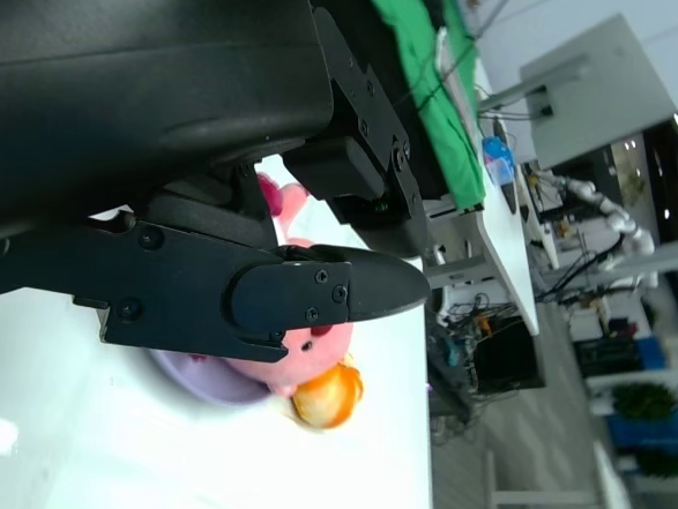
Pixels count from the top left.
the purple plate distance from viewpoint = 33.2 cm
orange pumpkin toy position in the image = (327, 395)
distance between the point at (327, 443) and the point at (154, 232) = 45.3 cm
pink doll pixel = (306, 344)
